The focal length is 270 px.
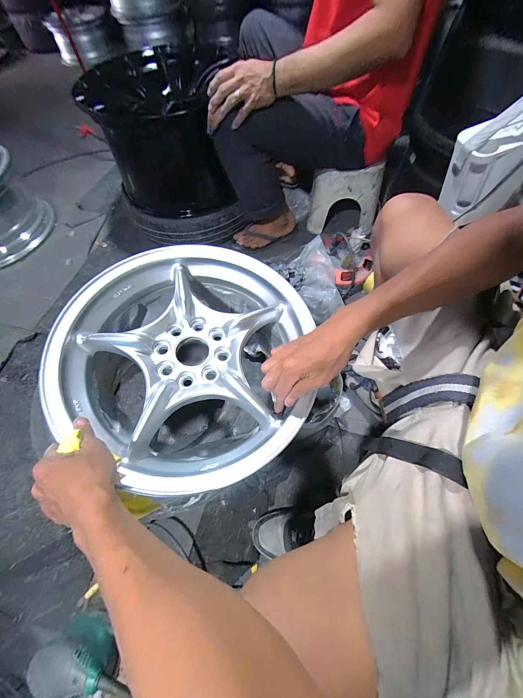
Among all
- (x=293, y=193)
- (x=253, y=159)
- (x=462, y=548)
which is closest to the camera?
(x=462, y=548)

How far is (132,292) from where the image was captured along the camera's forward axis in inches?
19.08

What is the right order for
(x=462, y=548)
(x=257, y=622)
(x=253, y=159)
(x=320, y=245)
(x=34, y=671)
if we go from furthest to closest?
(x=320, y=245) > (x=253, y=159) > (x=34, y=671) > (x=462, y=548) > (x=257, y=622)

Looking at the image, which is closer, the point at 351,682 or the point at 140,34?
the point at 351,682

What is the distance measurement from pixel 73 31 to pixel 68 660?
2.241 m

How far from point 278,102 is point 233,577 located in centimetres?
101.0

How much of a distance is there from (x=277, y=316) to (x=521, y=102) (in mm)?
566

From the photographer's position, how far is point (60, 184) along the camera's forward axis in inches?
42.59

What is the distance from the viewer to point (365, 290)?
2.879 ft

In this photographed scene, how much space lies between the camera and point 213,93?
0.587 metres

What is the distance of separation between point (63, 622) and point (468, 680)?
0.729 meters

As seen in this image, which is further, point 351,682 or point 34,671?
point 34,671

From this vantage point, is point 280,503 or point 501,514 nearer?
point 501,514

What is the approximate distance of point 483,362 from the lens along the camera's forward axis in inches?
13.44

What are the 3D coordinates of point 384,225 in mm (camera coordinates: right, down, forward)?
(210, -209, 450)

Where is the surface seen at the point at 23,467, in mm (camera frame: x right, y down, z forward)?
(-602, 299, 671)

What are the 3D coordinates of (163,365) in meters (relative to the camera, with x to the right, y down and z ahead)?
(-0.158, 0.026, 0.428)

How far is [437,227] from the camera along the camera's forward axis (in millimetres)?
418

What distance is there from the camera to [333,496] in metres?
0.598

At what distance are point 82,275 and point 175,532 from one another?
0.890 meters

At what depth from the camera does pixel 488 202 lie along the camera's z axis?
0.573m

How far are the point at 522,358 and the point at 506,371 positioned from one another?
1.7cm

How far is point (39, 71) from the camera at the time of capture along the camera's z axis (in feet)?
3.774
